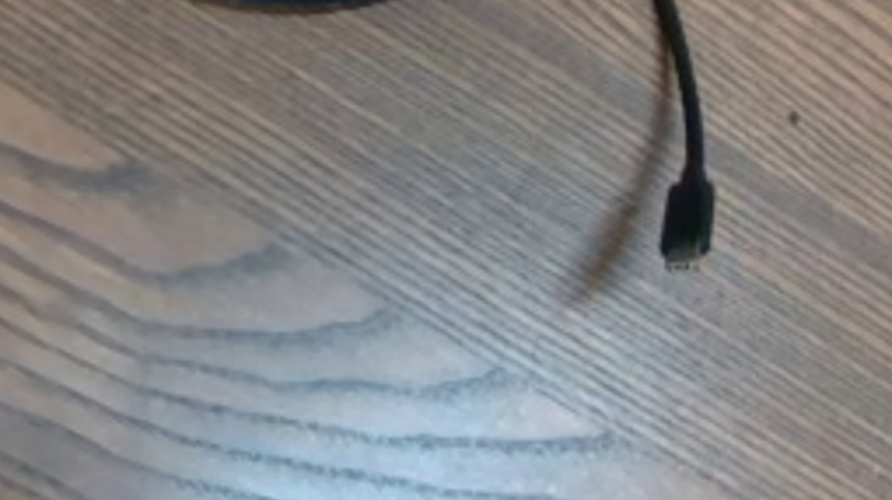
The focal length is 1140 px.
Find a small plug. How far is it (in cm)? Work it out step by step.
Location: (690, 204)
Edges: (683, 268), (692, 177)
Size in pixels = sqrt((692 - 683)**2 + (268 - 177)**2) = 91 px
True size ~ 2.2 cm
Distance from the camera = focal length * true size / size in pixels = 1140 * 2.2 / 91 = 27.6 cm
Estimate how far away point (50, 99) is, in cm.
26.5
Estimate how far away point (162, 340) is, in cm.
25.5
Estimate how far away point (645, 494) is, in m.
0.28
